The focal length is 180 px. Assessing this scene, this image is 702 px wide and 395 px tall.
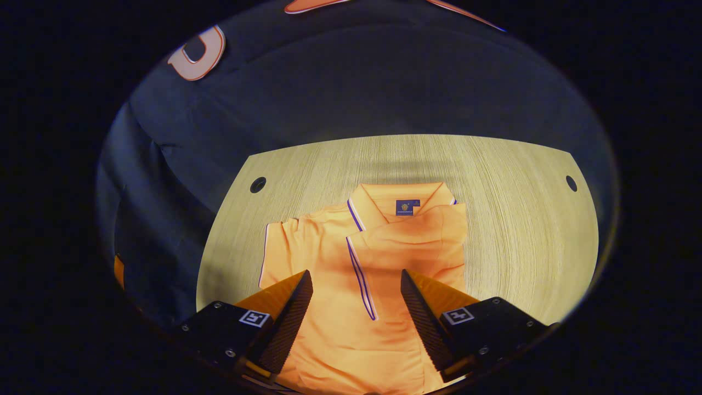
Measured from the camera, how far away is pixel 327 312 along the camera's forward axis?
23.5cm

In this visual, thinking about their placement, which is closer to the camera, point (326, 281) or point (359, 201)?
point (326, 281)

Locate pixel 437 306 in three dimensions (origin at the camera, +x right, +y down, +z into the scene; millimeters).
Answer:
(51, 71, 78)

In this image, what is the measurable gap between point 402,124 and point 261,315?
0.41 metres

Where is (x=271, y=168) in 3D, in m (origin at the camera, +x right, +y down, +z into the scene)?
(-0.219, -0.104, 0.433)

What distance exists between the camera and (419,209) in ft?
0.89

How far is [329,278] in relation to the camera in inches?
10.08

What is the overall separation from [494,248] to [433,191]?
15.5 cm

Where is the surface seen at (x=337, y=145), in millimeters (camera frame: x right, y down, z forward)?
(-36, -158, 412)

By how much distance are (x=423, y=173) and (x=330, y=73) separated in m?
0.28

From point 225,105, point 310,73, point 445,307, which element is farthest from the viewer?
point 225,105

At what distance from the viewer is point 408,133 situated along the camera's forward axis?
0.37m

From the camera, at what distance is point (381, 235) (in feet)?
0.86

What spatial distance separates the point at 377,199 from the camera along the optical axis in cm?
30.0

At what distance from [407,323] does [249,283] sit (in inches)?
12.21

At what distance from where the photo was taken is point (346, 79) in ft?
0.81

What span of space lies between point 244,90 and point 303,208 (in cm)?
34.0

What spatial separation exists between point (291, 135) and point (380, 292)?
45.1 cm

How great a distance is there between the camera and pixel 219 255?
0.34 metres

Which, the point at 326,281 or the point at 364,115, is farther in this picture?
the point at 364,115

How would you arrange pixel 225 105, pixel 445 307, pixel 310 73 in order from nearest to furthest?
pixel 445 307, pixel 310 73, pixel 225 105

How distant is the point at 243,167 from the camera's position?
1.582 feet

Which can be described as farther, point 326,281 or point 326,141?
point 326,141
